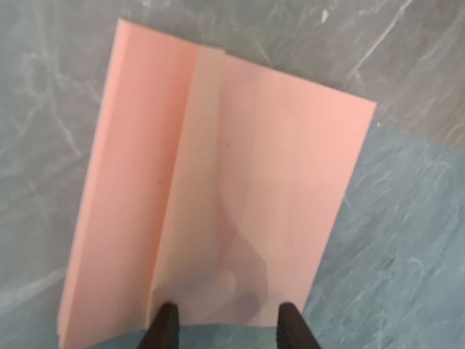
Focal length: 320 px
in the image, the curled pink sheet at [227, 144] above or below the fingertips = above
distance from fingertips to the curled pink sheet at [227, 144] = 5 centimetres
